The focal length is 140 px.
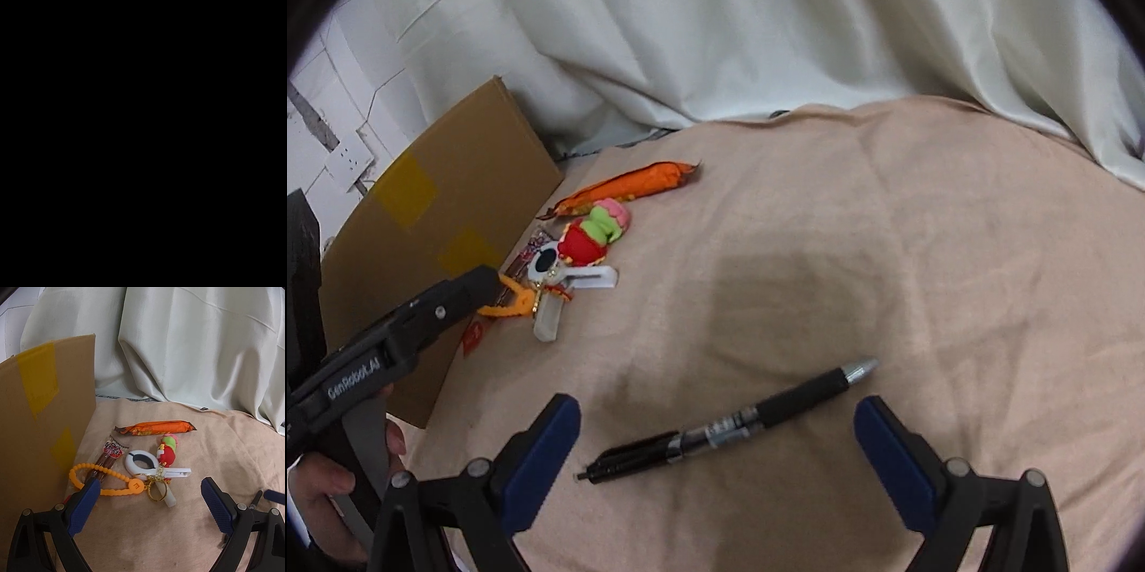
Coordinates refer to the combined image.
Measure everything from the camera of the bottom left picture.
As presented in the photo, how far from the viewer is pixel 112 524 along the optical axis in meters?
0.121

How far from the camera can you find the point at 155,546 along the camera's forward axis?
105mm

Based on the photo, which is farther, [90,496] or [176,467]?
[176,467]

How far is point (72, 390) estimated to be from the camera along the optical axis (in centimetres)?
15.6

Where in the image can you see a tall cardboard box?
(27, 418)

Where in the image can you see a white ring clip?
(141,462)

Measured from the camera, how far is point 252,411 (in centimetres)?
30.7

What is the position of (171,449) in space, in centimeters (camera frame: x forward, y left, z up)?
(18.3, -4.0, -2.7)

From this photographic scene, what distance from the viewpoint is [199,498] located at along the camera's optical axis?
0.152m

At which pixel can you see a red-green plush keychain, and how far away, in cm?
[169,450], 17.8 cm

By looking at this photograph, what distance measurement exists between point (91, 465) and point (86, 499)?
85mm

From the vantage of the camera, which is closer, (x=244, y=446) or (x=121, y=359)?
(x=244, y=446)

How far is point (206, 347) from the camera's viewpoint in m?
0.261

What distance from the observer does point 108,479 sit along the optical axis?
166mm

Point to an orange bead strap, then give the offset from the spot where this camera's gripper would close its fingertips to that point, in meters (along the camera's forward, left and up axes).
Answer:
(104, 480), offset (0.036, 0.058, -0.021)

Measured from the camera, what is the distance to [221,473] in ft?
0.602

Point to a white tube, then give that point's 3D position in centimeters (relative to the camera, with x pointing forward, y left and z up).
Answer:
(169,498), at (13.9, -3.0, -8.0)

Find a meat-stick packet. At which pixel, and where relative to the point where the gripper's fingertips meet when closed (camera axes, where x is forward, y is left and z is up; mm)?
(109, 460), offset (51, 53, 3)

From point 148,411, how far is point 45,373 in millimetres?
227

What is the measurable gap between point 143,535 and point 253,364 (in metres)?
0.404

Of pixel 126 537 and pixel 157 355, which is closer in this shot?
pixel 126 537

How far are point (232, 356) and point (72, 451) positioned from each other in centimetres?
39.8

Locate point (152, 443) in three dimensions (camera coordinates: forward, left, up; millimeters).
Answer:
(220, -16, -23)
